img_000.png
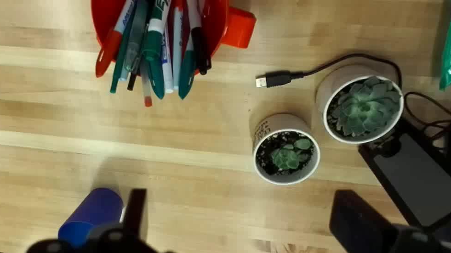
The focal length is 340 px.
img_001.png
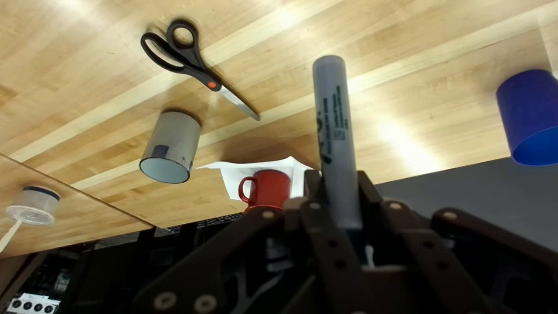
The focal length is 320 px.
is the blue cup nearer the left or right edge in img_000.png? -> left
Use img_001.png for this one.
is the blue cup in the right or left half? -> right
